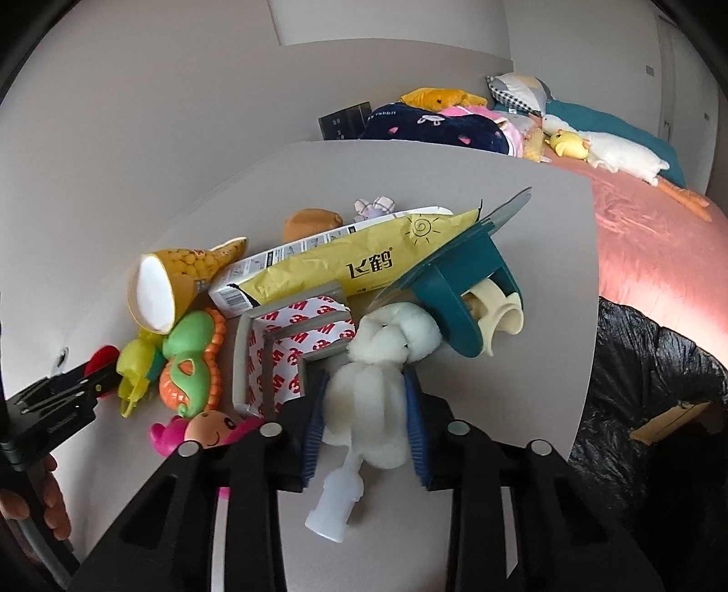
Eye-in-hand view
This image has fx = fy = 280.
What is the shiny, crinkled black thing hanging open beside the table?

It is a black plastic trash bag.

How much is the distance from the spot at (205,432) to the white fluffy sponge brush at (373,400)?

About 7.0 centimetres

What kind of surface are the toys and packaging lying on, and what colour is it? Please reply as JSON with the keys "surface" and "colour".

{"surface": "tabletop", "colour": "grey"}

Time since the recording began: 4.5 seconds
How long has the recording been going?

4.5 seconds

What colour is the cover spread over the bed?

The cover on the bed is salmon pink.

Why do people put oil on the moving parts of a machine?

Oil reduces friction, so the parts move smoothly and wear out more slowly.

